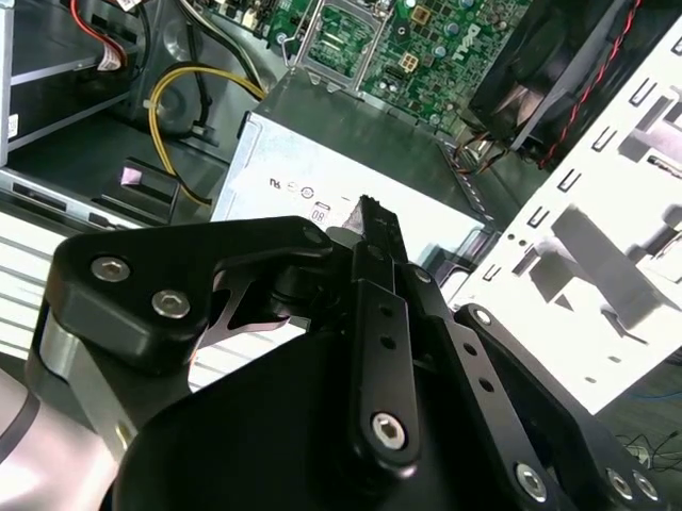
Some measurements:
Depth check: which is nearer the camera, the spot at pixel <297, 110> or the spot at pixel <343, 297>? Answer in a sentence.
Of the spot at pixel <297, 110> and the spot at pixel <343, 297>, nearest the camera position is the spot at pixel <343, 297>.

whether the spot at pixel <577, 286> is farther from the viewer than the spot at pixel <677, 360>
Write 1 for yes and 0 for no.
0

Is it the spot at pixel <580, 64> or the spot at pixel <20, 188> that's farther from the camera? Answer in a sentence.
When the spot at pixel <580, 64> and the spot at pixel <20, 188> are compared by camera distance, the farther is the spot at pixel <20, 188>.

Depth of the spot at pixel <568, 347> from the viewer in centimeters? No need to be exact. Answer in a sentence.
In camera coordinates, the spot at pixel <568, 347> has a depth of 48 cm.

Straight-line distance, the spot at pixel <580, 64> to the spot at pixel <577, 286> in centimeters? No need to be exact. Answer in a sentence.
The distance of the spot at pixel <580, 64> from the spot at pixel <577, 286> is about 31 cm.

